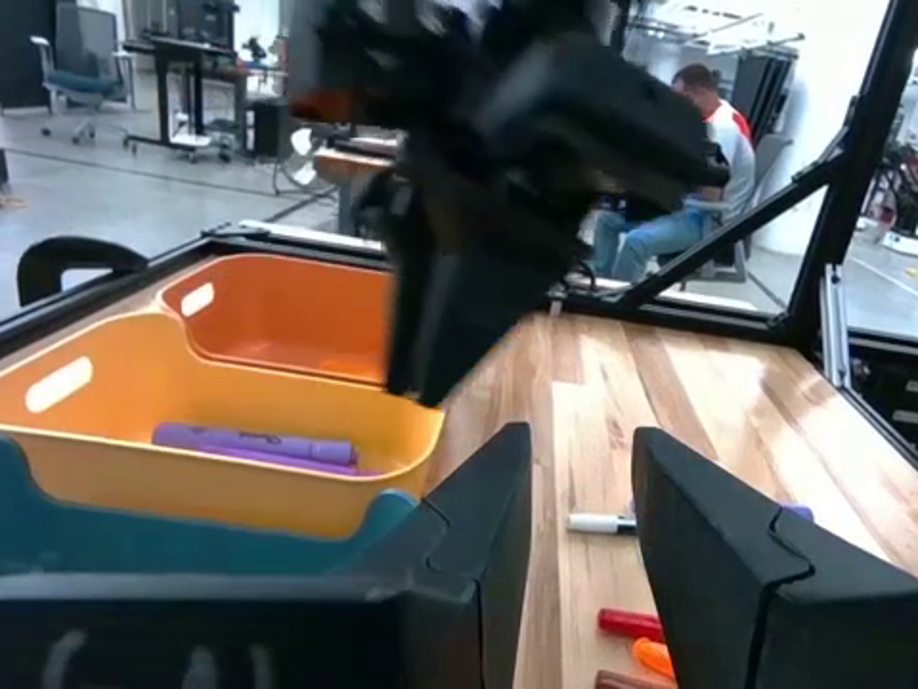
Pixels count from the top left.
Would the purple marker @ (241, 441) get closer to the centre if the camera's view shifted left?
yes

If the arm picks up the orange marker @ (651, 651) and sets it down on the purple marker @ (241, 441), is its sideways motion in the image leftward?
yes

